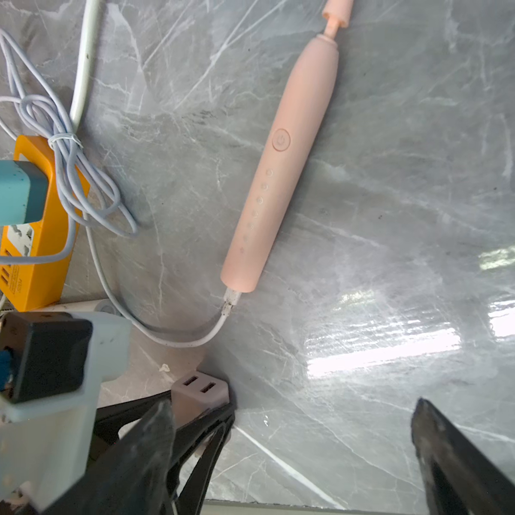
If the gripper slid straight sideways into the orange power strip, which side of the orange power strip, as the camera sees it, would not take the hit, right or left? left
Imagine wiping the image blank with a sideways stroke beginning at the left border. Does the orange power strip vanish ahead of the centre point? yes
